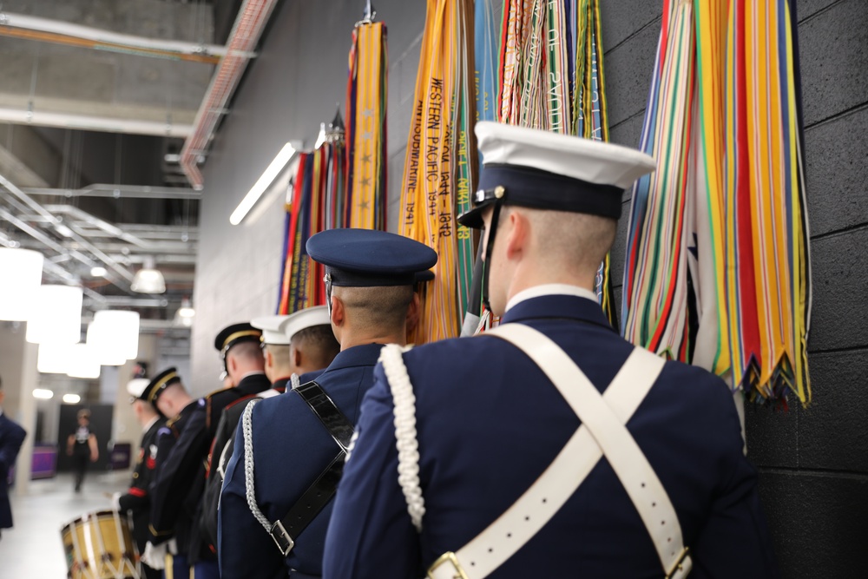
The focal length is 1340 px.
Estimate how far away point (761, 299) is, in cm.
206.5
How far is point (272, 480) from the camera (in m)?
2.305
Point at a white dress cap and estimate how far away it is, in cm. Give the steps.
Location: (562, 154)
Edge pixels: (477, 138), (653, 169)
Apparent span = √((653 − 477)² + (169 − 138)²) = 179 px
True span ≈ 25.7 cm
Distance from the camera = focal length × true span ÷ apparent span = 1340 × 25.7 ÷ 179 = 192.4 cm
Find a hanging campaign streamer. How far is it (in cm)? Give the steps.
Location: (368, 127)
Edge pixels: (366, 227), (368, 19)
Apparent span = √((368 − 366)² + (227 − 19)²) = 208 px
True span ≈ 50.5 cm
Distance from the camera = focal length × true span ÷ apparent span = 1340 × 50.5 ÷ 208 = 325.3 cm
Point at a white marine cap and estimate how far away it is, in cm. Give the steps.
Location: (552, 171)
Edge pixels: (483, 169), (653, 169)
Apparent span = 653 − 483 = 170 px
True span ≈ 24.6 cm
Distance from the camera = focal length × true span ÷ apparent span = 1340 × 24.6 ÷ 170 = 193.9 cm
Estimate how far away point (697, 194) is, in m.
2.153
